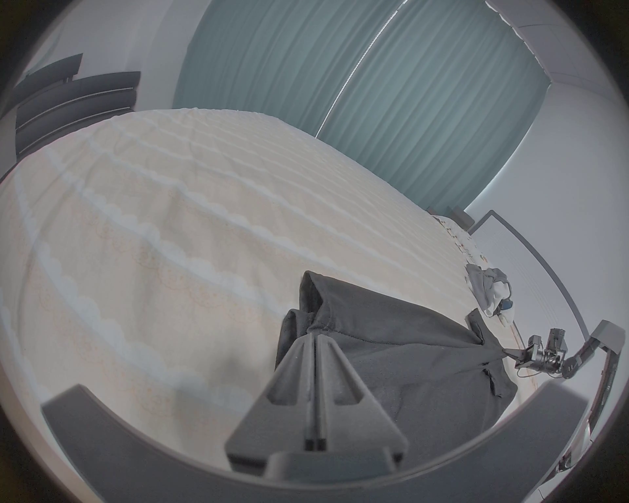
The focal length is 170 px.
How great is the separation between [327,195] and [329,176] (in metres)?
0.155

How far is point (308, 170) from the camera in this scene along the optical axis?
41.1 centimetres

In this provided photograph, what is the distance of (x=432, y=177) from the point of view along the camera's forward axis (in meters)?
1.364

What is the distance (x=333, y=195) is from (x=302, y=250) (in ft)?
0.707

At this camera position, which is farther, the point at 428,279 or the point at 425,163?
the point at 425,163

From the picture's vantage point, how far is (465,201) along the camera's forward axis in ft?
4.730

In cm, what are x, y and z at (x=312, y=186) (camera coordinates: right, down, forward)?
(-0.1, -13.8, 34.6)

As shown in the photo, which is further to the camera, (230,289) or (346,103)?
(346,103)

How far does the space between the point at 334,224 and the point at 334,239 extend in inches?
1.70

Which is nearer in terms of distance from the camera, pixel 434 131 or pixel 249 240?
pixel 249 240

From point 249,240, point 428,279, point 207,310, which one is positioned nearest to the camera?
point 207,310

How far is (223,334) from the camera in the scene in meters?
0.102

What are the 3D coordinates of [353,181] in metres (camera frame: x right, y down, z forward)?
(0.140, -0.248, 0.563)

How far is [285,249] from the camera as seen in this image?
0.187 metres

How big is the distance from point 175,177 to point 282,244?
0.549 feet

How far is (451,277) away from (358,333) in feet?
1.625

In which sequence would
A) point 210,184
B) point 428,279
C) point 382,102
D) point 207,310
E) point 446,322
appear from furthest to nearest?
point 382,102
point 428,279
point 446,322
point 210,184
point 207,310

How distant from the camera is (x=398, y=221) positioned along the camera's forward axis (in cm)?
50.3

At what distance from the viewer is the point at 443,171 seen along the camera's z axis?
130.0cm

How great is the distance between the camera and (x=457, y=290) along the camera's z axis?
398mm

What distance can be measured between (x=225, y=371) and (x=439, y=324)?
0.944ft

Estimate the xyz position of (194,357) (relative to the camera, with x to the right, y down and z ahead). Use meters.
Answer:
(-0.075, 0.067, 0.082)

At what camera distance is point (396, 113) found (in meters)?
1.074
